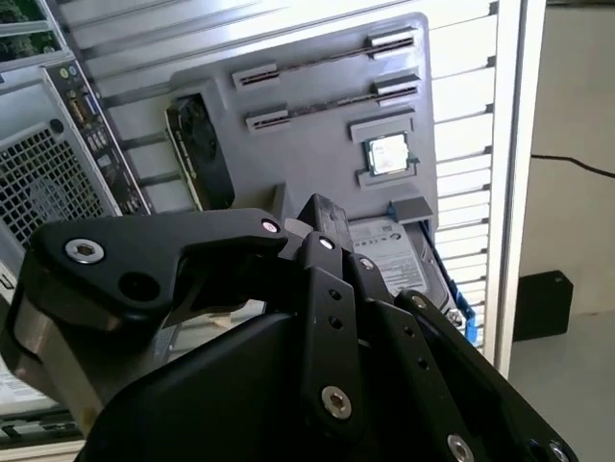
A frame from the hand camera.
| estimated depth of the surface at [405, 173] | 35.2 cm |
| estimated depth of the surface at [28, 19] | 26.1 cm |
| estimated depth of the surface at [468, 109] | 33.7 cm |
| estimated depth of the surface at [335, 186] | 36.7 cm |
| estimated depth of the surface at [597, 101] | 111.2 cm |
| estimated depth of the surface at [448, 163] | 36.4 cm |
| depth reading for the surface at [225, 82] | 31.7 cm |
